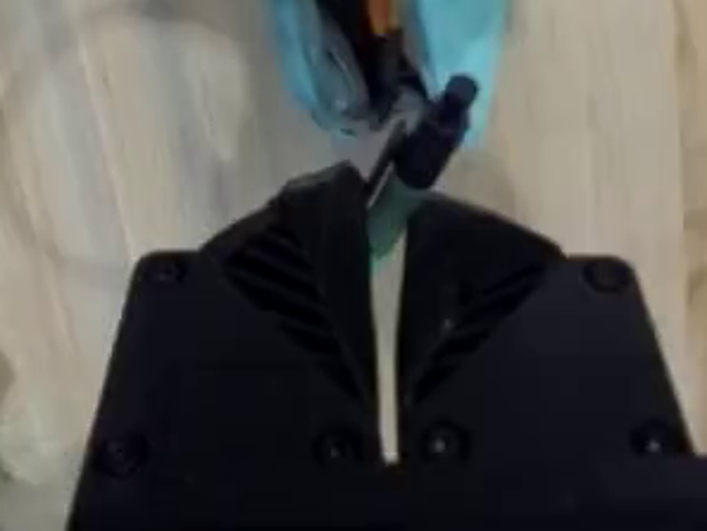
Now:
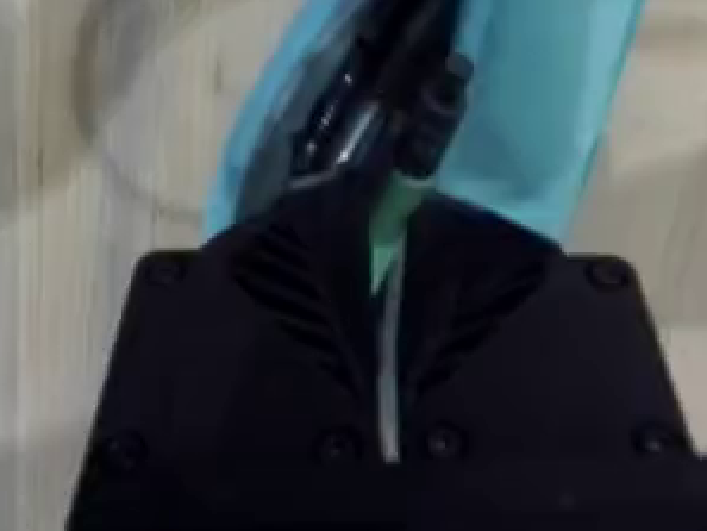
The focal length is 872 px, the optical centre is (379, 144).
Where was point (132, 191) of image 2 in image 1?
[182, 80]
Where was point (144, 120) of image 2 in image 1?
[175, 19]
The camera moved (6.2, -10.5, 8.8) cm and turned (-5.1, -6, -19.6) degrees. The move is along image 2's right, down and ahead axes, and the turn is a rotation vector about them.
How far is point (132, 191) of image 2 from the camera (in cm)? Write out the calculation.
In image 1: (182, 80)
Lens distortion: small
Corrected for the turn = (182, 80) rotated by (5.1, 6, 19.6) degrees = (318, -43)
Shift in y = -43 − 191 = -234 px
Pixels from centre = -43 − 144 = -187 px
Depth = (focal length × move down − pixels from centre × move ahead) / shift = (872 × (-10.5) − (-187) × 8.8) / (-234) = (-9156 − (-1645.6)) / (-234) = -7510.4 / (-234) = 32.1 cm
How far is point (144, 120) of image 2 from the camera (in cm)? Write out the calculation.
In image 1: (175, 19)
Lens distortion: small
Corrected for the turn = (175, 19) rotated by (5.1, 6, 19.6) degrees = (331, -104)
Shift in y = -104 − 120 = -224 px
Pixels from centre = -104 − 144 = -248 px
Depth = (focal length × move down − pixels from centre × move ahead) / shift = (872 × (-10.5) − (-248) × 8.8) / (-224) = (-9156 − (-2182.4)) / (-224) = -6973.6 / (-224) = 31.1 cm
